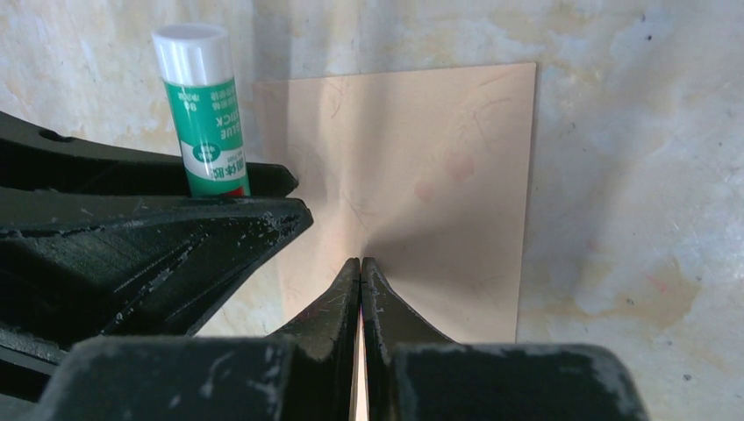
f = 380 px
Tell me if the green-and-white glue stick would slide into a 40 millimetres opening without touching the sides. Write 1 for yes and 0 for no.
1

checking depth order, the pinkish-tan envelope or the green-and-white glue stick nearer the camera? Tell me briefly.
The green-and-white glue stick, by the look of it.

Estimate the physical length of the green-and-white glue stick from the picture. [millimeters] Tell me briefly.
Around 51 millimetres long.

